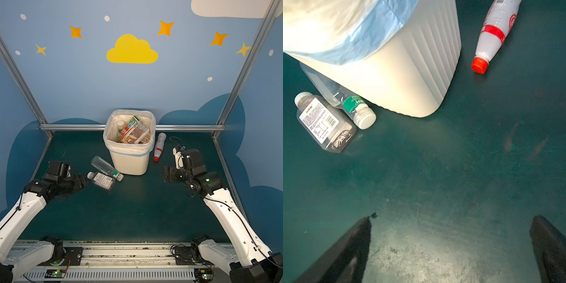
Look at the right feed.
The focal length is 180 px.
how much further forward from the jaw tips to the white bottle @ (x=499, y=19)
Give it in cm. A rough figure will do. 32 centimetres in the pointing direction.
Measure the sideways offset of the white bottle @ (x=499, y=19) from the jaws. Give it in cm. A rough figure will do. 10 centimetres right, roughly.
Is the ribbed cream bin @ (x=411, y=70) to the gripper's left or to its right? Left!
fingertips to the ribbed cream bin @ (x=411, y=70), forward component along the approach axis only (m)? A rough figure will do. Still 0.17 metres.
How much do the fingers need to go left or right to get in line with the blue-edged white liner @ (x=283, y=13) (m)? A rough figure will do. Roughly 0.10 metres left for the blue-edged white liner @ (x=283, y=13).
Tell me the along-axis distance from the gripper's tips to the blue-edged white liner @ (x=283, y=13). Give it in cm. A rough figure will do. 7 centimetres in the pointing direction.
